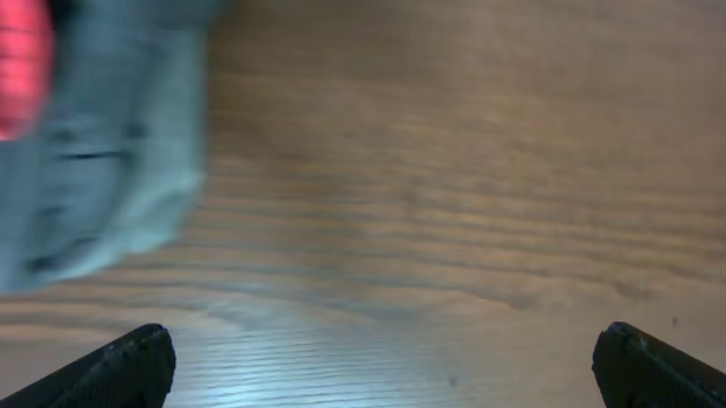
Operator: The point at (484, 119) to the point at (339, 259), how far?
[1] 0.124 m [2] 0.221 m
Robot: [1]
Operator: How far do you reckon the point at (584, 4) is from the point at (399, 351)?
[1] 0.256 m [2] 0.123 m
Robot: [1]
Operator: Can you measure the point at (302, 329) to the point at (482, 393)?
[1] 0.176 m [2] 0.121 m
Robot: [2]
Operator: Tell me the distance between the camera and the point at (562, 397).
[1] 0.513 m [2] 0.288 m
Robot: [2]
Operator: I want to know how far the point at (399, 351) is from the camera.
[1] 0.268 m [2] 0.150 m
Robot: [1]
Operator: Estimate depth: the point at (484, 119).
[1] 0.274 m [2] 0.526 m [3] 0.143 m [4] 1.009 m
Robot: [1]
